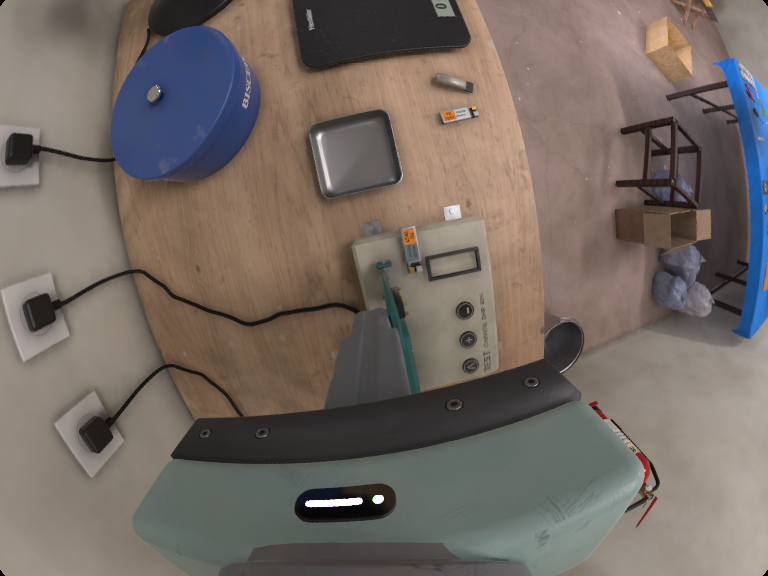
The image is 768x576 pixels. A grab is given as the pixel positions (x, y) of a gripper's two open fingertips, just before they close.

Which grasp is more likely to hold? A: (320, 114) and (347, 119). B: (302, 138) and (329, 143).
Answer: B

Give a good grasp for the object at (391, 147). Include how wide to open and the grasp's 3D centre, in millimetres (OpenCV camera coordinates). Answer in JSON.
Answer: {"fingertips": [[380, 149], [404, 145]], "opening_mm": 29, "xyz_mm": [10, -166, 312]}

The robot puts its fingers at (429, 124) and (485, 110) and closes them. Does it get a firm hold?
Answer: Yes

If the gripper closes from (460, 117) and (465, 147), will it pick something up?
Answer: No

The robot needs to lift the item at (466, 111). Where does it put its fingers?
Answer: [[451, 102], [464, 129]]

